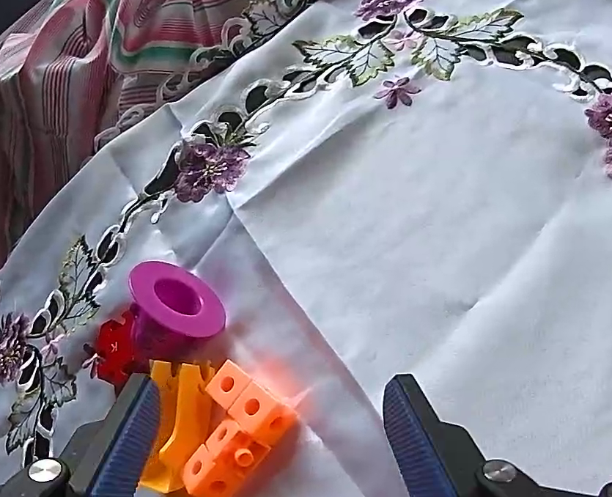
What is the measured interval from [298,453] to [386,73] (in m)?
0.25

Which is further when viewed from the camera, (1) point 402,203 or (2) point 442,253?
(1) point 402,203

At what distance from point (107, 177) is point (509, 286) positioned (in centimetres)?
32.9

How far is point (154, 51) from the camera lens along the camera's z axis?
0.39 metres

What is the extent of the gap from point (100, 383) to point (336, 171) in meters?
0.20

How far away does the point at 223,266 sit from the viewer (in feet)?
0.87

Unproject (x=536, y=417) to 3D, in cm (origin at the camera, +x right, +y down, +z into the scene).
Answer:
(9.4, 6.7, 15.6)

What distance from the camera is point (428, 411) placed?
9.6 cm

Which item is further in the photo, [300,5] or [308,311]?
[300,5]

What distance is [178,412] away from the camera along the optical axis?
20.1 centimetres

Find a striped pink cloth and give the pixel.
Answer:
(105, 41)

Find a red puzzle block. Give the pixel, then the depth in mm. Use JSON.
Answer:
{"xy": [111, 347], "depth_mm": 256}

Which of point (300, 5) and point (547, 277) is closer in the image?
point (547, 277)

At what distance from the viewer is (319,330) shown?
0.22 metres

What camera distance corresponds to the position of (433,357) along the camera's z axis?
18.9cm

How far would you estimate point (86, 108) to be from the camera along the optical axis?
0.43 meters

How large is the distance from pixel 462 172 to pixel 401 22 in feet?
0.54

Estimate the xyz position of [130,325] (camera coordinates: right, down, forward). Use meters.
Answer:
(-0.107, 0.047, 0.258)

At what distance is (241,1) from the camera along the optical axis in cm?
39.0
